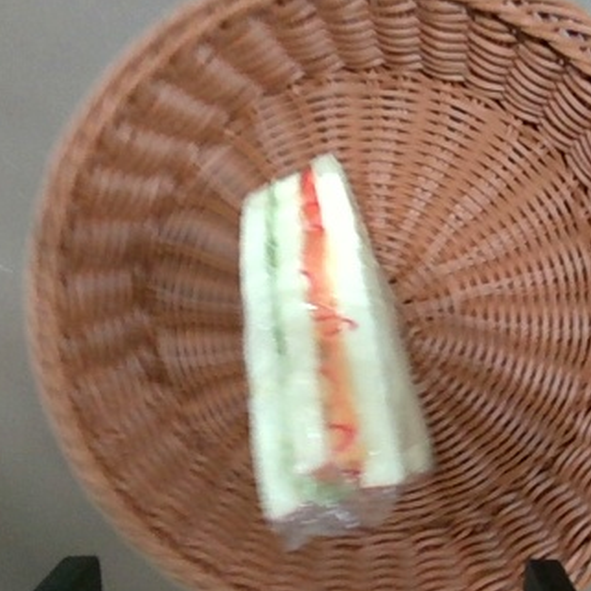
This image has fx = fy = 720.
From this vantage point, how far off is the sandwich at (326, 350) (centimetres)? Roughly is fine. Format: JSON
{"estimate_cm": 25}
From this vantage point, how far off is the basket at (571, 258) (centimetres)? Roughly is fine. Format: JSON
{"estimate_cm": 32}
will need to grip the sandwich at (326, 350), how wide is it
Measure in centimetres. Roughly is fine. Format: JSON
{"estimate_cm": 6}
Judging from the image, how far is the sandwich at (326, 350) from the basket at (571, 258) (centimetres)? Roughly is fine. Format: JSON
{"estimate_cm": 13}
